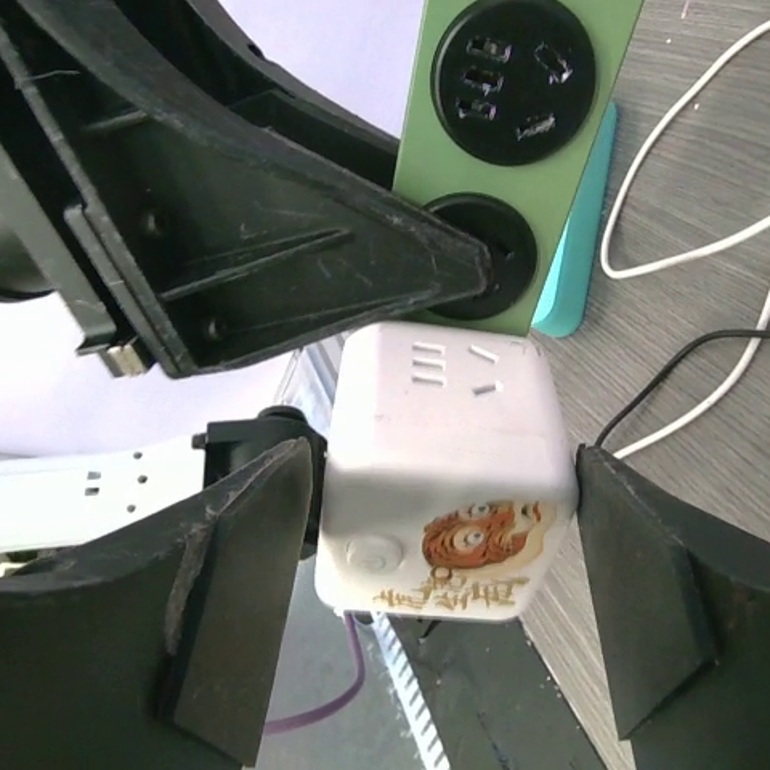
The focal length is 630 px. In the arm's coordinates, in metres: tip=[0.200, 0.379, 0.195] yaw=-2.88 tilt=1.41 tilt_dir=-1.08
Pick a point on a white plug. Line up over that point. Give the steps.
White plug: at (453, 493)
Spot straight below the gripper: (438, 460)
Offset right in the picture ≈ 0.012 m
Offset up in the picture ≈ -0.010 m
Picture right, in the arm's axes = (cos(yaw), sin(yaw)) = (cos(-2.88), sin(-2.88)) = (-0.966, -0.259)
Picture up, in the arm's axes = (-sin(yaw), cos(yaw)) = (0.259, -0.966)
Move = offset right · picture right + offset up · picture up = 0.012 · (-0.966, -0.259) + (-0.010) · (0.259, -0.966) = (-0.014, 0.007) m
Goal = tip + move = (0.200, 0.379) + (-0.014, 0.007) = (0.186, 0.386) m
Length of the move = √((-0.014)² + 0.007²) = 0.016 m
Already lined up (within 0.02 m)? 0.016 < 0.02, so yes
